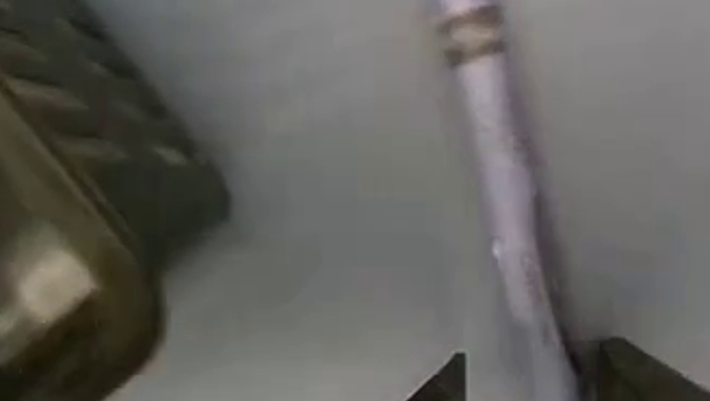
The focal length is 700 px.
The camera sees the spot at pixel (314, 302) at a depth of 12.0 cm.
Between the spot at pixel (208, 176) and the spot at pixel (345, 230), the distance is 2.4 cm.
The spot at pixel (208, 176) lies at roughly 11.8 cm from the camera.
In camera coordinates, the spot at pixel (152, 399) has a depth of 13.1 cm.
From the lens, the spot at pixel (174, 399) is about 13.0 cm away.
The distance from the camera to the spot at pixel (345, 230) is 11.6 cm.
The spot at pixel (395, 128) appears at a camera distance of 11.2 cm.
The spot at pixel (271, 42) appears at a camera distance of 11.5 cm.
